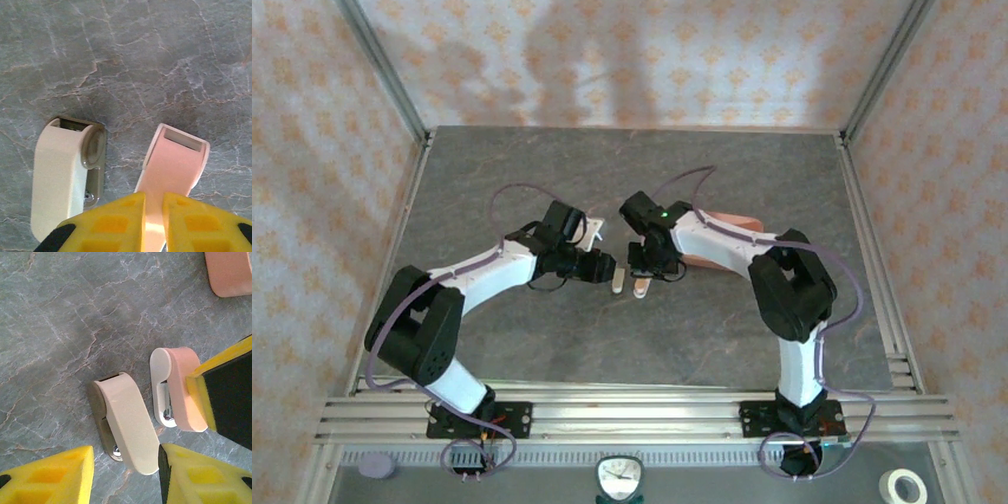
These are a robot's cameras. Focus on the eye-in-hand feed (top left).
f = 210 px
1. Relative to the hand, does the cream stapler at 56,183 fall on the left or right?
Left
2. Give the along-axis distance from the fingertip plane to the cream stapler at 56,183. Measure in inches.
0.4 in
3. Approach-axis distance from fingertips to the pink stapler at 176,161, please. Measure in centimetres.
0.6 cm
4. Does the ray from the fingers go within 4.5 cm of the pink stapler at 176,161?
Yes
